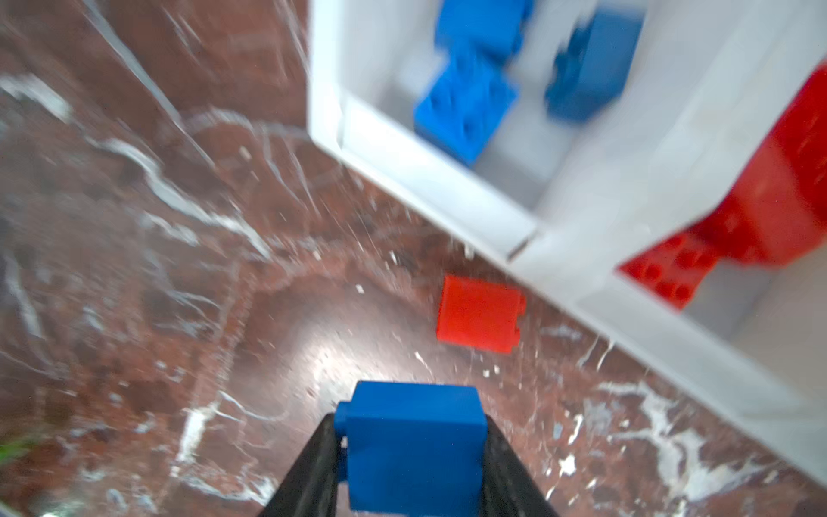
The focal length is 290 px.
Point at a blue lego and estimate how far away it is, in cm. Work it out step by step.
Position in the image: (415, 429)
Endpoints: (346, 446), (483, 453)
Size in the image = √((483 − 346)² + (453 − 446)²) = 137 px
Actual size ≈ 3.8 cm
Distance = focal length × actual size ÷ size in the image = 290 × 3.8 ÷ 137 = 8.0 cm
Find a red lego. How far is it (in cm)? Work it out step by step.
Position in the image: (480, 307)
Endpoints: (440, 307), (516, 321)
Size in the image = √((516 − 440)² + (321 − 307)²) = 77 px
Actual size ≈ 3.9 cm
Distance = focal length × actual size ÷ size in the image = 290 × 3.9 ÷ 77 = 14.7 cm
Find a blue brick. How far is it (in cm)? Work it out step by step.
Position in the image: (463, 108)
Endpoints: (433, 85), (497, 126)
Size in the image = √((497 − 433)² + (126 − 85)²) = 76 px
Actual size ≈ 3.0 cm
Distance = focal length × actual size ÷ size in the image = 290 × 3.0 ÷ 76 = 11.4 cm
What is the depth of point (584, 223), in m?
0.100
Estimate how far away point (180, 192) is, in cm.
17.2
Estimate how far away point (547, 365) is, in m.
0.164
